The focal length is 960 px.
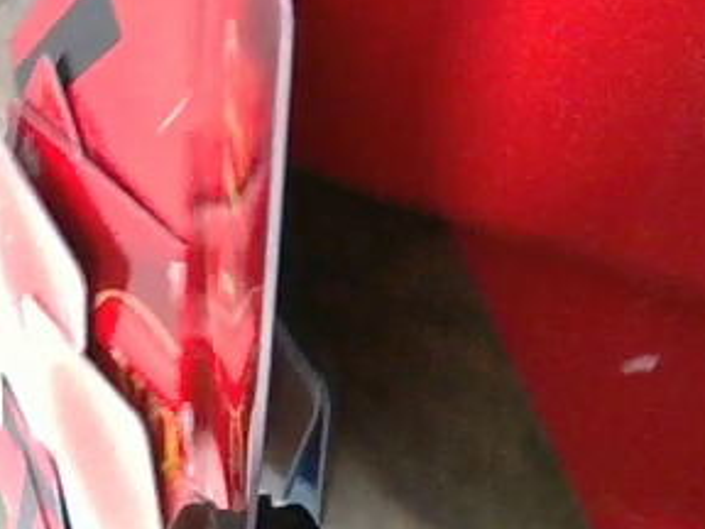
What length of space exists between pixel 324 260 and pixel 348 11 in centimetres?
2.8

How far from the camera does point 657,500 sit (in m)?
0.072

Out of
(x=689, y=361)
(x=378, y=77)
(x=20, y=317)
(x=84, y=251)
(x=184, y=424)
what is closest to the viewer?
(x=689, y=361)

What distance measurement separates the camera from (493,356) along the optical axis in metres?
0.084

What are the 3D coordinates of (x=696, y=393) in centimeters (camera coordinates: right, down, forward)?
(2.2, 0.8, 6.7)

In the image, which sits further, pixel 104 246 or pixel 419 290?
pixel 104 246

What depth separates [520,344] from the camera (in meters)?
0.081

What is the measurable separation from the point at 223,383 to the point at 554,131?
6.6 cm

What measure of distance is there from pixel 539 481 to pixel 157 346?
0.253 ft

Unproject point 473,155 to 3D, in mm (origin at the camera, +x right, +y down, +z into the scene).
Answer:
(10, -9, 79)

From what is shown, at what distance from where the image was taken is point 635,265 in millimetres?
68

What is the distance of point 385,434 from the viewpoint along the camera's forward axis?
103 mm

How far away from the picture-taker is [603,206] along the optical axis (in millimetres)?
69

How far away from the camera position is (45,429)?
203 millimetres

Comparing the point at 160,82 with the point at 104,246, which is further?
the point at 104,246

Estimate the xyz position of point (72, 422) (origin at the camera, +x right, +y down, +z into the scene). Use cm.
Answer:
(-5.4, 3.1, 18.1)

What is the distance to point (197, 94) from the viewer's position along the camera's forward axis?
0.386 feet

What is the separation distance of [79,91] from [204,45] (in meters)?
0.052

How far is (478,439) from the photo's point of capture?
3.52 inches

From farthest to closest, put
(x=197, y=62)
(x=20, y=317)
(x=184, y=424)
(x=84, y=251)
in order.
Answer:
1. (x=20, y=317)
2. (x=84, y=251)
3. (x=184, y=424)
4. (x=197, y=62)

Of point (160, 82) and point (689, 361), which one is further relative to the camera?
point (160, 82)
